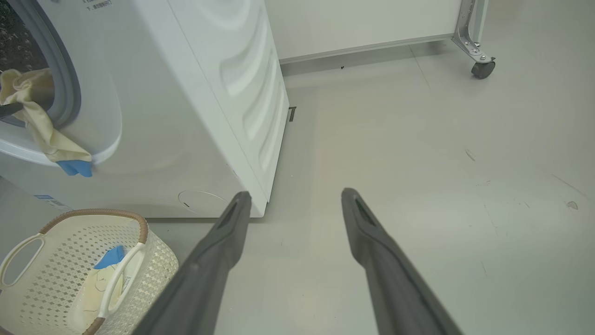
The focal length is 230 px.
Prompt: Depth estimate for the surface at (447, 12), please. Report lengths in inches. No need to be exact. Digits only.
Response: 30

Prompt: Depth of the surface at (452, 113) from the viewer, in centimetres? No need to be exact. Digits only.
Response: 65

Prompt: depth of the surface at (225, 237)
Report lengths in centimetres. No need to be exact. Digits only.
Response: 8

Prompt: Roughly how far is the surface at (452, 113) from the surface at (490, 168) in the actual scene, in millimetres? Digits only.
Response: 204

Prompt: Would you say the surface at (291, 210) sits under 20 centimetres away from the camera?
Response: No.

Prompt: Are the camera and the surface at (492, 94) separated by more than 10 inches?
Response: Yes.

